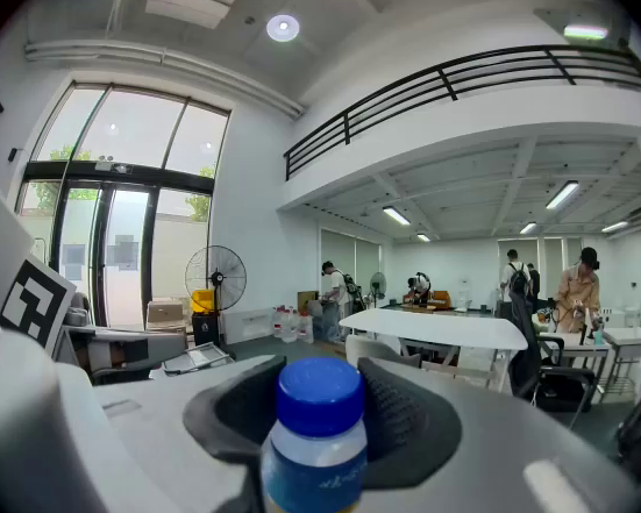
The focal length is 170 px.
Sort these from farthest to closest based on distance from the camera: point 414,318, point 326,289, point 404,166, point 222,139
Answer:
1. point 326,289
2. point 222,139
3. point 404,166
4. point 414,318

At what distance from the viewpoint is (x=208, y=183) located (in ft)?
9.229

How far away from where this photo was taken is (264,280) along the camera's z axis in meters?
3.191

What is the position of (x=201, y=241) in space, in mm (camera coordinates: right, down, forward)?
(-2107, -297, 2792)

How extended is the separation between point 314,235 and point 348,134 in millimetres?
2351

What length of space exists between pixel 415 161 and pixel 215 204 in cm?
317.5

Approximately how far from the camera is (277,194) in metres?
3.501

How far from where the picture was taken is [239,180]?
9.755 ft

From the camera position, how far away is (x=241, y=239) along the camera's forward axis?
2944mm

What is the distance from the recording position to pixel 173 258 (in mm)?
2442

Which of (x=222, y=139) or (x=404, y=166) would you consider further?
(x=222, y=139)

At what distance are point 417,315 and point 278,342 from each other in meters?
2.202

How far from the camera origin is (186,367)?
51.85 inches

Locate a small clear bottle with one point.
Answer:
(317,470)

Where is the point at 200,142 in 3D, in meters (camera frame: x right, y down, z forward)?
(-2.296, -2.245, 2.718)

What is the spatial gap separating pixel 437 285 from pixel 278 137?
6785 mm

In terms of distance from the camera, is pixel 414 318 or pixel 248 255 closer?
pixel 414 318

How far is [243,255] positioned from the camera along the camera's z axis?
2.953 metres

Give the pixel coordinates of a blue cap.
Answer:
[319,396]
